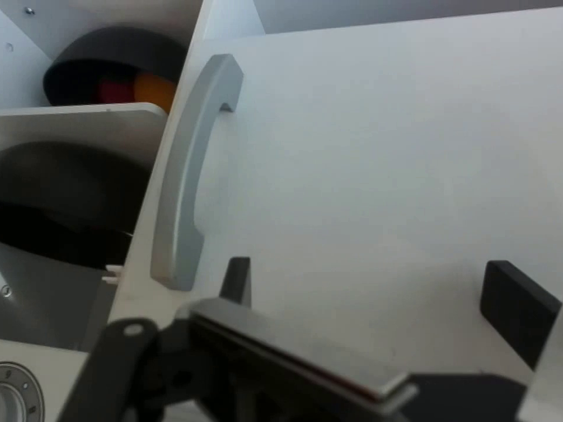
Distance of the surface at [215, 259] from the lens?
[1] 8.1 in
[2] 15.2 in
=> 1
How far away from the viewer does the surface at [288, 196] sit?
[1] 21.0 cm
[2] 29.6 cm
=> 1
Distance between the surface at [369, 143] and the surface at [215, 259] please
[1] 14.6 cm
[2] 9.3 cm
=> 2
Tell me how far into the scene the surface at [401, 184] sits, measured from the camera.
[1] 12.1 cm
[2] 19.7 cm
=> 2
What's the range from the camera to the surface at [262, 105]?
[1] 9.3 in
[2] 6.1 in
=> 1
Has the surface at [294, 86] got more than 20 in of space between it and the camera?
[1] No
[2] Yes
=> 1
